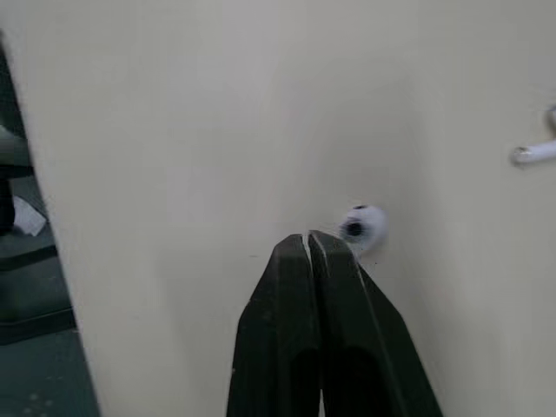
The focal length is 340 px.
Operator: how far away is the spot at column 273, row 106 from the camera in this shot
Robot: 12.1 centimeters.
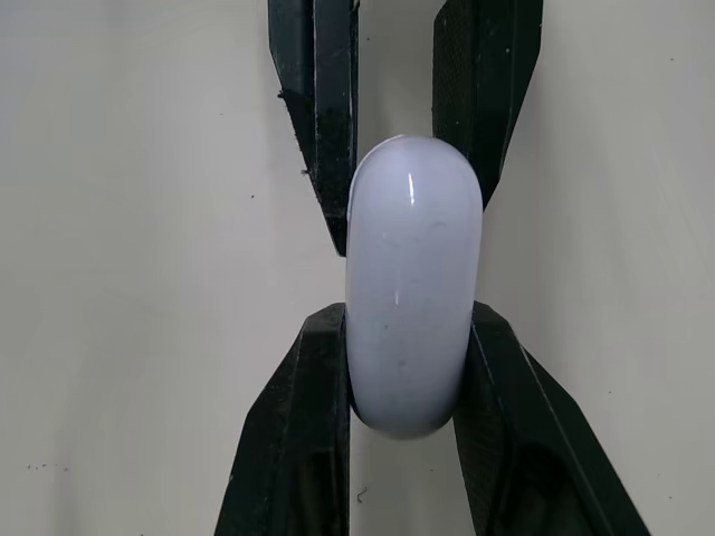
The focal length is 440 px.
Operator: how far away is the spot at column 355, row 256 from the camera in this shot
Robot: 7.0 centimeters.
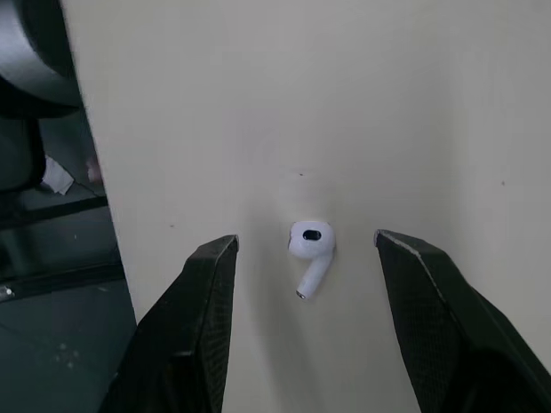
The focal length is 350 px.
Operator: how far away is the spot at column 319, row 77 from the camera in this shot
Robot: 12.6 centimeters.
